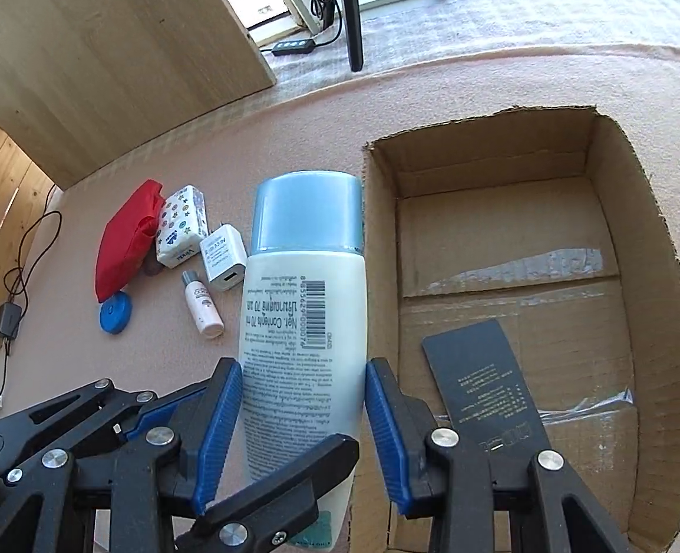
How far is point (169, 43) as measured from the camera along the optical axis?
1.159 ft

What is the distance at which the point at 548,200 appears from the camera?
22.1 centimetres

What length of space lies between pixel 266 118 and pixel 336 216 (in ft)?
1.046

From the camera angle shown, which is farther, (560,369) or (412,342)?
(412,342)

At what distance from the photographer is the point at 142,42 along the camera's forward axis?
0.346 metres

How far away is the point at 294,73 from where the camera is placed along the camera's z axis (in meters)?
0.405

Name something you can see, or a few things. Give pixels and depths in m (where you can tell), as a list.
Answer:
- wooden board (111, 24): 0.316 m
- white bottle (303, 336): 0.112 m
- cardboard box (665, 277)
- dark card (482, 384): 0.197 m

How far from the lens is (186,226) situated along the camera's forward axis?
1.047 feet

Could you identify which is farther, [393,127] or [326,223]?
[393,127]

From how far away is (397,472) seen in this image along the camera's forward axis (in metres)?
0.074

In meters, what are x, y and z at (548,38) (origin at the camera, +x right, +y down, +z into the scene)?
(0.234, -0.253, 0.283)

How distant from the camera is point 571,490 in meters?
0.057

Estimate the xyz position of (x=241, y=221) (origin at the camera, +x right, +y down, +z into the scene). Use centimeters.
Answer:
(-9.2, -5.2, 33.0)

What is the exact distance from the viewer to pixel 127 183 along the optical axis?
467mm

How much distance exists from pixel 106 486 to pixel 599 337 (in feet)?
0.793

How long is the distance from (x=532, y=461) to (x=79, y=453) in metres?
0.138

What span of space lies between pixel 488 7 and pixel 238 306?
1.478 ft

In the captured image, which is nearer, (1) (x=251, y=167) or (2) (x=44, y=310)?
(1) (x=251, y=167)
